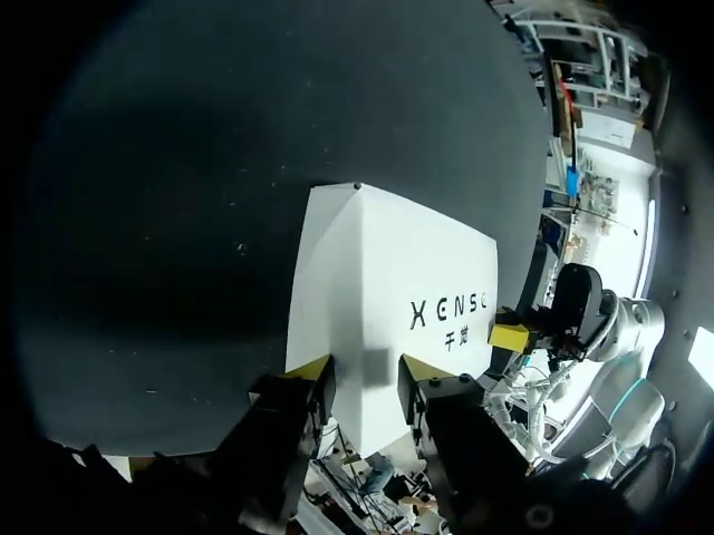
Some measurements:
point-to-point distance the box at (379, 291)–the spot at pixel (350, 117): 10.9 cm
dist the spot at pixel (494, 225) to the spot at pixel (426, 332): 25.0 cm
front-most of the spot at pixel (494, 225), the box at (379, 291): the box at (379, 291)
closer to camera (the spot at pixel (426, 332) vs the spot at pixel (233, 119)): the spot at pixel (233, 119)
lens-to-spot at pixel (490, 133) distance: 23.3 cm
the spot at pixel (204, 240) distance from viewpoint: 9.6 cm
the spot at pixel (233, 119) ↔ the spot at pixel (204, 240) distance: 6.3 cm
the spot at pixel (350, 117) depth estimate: 12.4 cm
